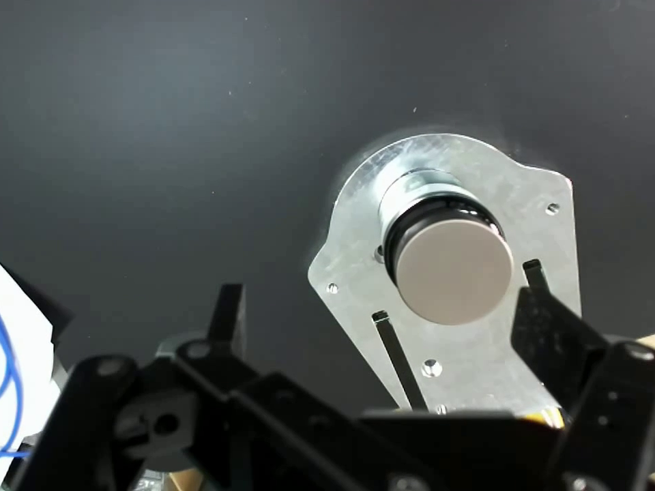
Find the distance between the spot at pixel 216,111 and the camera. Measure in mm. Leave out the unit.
361
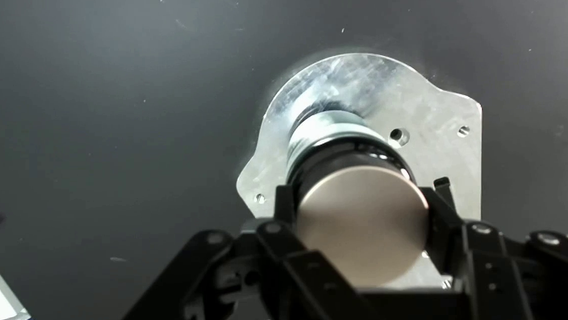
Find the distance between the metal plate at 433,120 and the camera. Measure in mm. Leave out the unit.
266
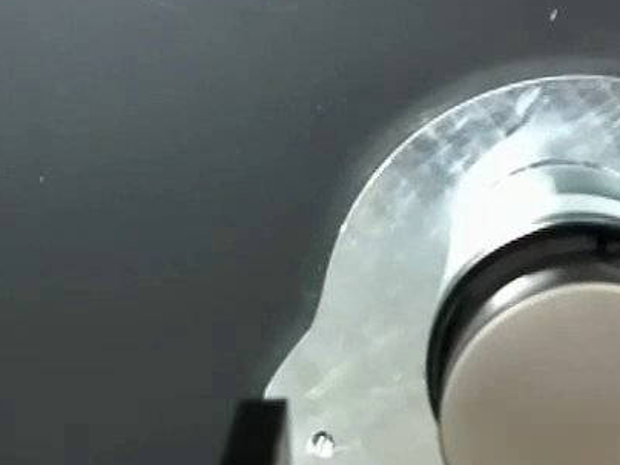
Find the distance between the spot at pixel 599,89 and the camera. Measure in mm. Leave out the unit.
298
